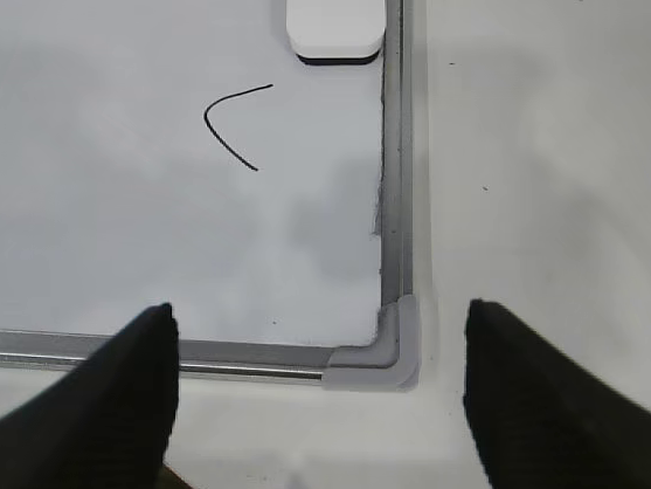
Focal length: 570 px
Q: Depth-wise, the spot at (305, 475) or the spot at (354, 11): which comes first?
A: spot at (305, 475)
Q: Depth estimate for the spot at (32, 215), please. Report lengths in centimeters. Leave out the unit.
A: 32.9
Q: is the camera less than 20 cm away from the spot at (594, 184)
True or false?
A: False
Q: In the actual world, the spot at (354, 11) is how far from the spot at (588, 466)? Report lengths in centimeters. Leave out the unit.
A: 32.9
Q: Judging from the image, how far is the spot at (305, 475) from the spot at (589, 105)? Report lengths in centimeters. Leave out the unit.
A: 28.4
Q: Which of these is closer to the viewer: the spot at (512, 348) or the spot at (589, 105)?
A: spot at (512, 348)
Q: For the log: distance between the spot at (594, 184) and the spot at (32, 215)? Report lengths in centimeters. Leave out the unit.
A: 33.2
